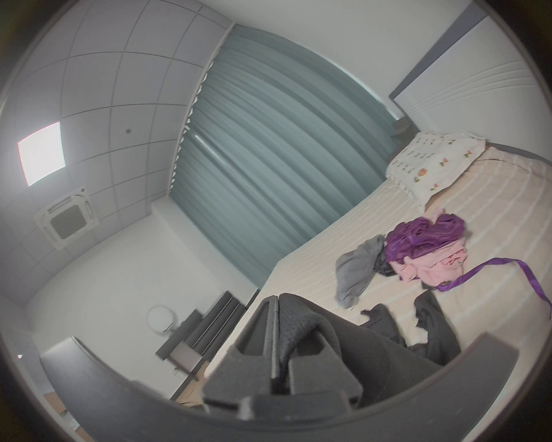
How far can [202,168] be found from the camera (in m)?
2.131

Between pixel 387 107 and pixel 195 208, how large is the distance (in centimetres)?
314.4

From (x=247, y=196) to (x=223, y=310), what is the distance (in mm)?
2027

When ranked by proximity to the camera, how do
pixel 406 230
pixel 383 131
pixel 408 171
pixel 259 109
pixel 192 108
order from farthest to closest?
1. pixel 192 108
2. pixel 259 109
3. pixel 383 131
4. pixel 408 171
5. pixel 406 230

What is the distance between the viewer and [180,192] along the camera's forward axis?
2.664 meters

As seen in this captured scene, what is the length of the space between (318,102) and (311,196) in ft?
3.262

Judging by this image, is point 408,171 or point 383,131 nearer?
point 408,171

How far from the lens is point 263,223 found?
6.945 feet

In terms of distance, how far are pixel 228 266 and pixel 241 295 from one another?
0.618 metres

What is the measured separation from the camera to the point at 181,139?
2.066 metres

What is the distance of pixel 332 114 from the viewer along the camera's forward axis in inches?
46.96

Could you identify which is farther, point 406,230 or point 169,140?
point 169,140

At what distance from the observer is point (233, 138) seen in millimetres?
1711

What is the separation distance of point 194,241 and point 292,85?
9.586 feet

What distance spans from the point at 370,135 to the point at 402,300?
4.677 feet

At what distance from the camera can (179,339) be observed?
1644mm

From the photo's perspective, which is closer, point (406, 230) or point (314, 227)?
point (406, 230)

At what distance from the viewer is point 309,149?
1.441 metres

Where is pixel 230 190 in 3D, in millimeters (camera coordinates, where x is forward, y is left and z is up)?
(2097, 653, 448)

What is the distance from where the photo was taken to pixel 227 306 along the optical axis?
7.947 ft

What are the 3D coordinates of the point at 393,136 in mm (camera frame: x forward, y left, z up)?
(1055, -1110, 796)

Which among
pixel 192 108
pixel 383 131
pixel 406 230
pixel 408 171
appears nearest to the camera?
pixel 406 230

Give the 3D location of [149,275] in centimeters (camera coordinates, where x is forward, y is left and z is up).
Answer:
(213.3, 231.2, -99.5)
